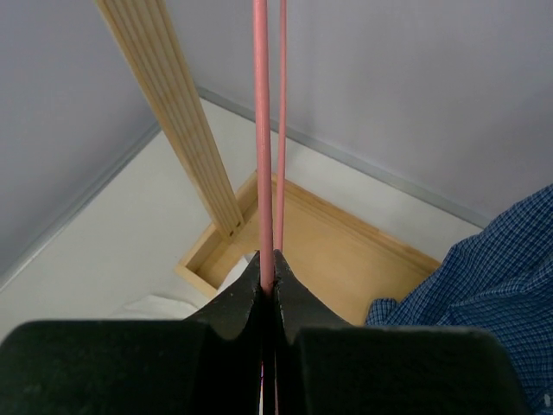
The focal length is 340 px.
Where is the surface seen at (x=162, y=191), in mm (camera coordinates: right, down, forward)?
(-224, -37, 667)

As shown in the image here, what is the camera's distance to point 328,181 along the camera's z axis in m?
0.653

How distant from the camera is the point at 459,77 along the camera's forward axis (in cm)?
43.3

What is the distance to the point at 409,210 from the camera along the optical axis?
61.1cm

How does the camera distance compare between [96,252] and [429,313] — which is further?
[96,252]

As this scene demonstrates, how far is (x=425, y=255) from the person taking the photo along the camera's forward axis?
513 millimetres

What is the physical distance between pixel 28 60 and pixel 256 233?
455mm

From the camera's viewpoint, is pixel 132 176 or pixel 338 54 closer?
pixel 338 54

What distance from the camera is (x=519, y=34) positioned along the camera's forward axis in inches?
14.17

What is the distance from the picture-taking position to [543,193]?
336 mm

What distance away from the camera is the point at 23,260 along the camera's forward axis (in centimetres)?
62.8

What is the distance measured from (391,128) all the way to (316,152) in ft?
0.546

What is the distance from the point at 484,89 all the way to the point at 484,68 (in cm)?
2.9

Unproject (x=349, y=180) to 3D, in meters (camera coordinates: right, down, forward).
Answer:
(0.141, -0.058, 0.652)

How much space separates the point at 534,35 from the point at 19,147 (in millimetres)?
752

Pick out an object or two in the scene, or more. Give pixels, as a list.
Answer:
- pink wire (261,130)

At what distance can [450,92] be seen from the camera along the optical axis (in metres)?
0.456

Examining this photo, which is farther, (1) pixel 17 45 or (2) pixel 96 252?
(2) pixel 96 252
